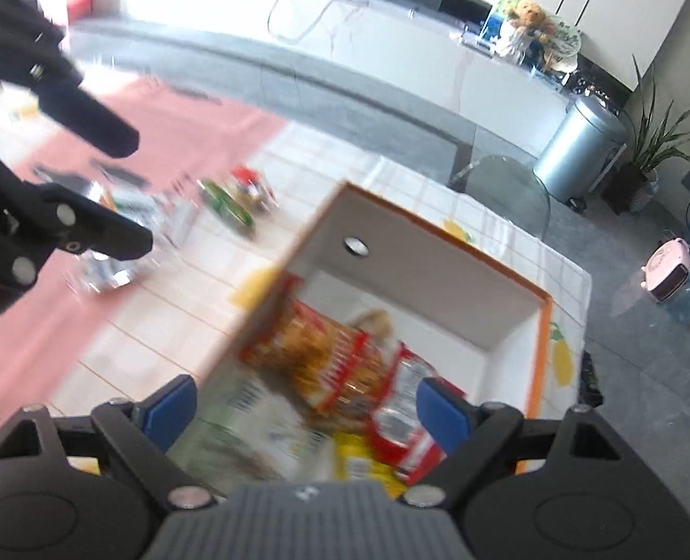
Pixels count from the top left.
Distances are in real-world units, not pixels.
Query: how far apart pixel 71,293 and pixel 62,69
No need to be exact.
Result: 282 millimetres
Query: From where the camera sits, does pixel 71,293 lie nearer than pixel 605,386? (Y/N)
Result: Y
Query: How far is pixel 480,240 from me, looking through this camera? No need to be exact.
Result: 511 millimetres
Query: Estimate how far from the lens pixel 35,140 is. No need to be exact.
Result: 428 millimetres
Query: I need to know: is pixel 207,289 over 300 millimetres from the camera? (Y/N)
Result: Y
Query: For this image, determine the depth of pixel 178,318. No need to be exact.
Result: 348 millimetres
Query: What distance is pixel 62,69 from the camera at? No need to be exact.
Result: 115 millimetres
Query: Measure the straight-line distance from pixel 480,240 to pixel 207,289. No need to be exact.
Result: 349 millimetres
